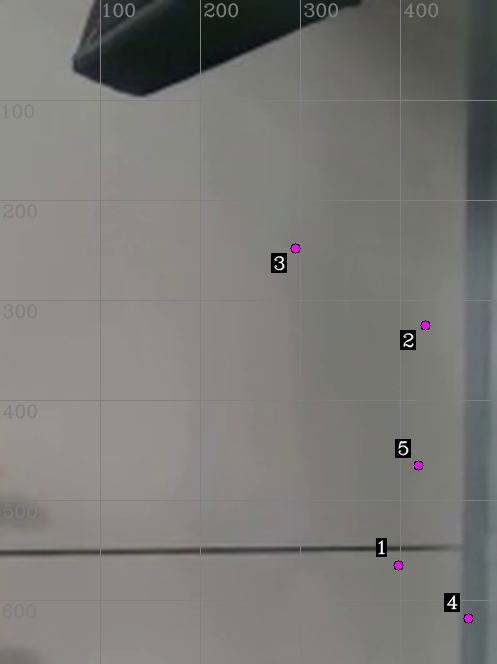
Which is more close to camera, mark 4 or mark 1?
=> Mark 1.
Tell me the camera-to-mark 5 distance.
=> About 74.6 cm.
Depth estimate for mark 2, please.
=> About 76.6 cm.
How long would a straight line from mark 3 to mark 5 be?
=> About 17.8 cm.
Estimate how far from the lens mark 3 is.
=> About 67.5 cm.
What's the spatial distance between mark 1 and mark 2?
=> About 16.4 cm.
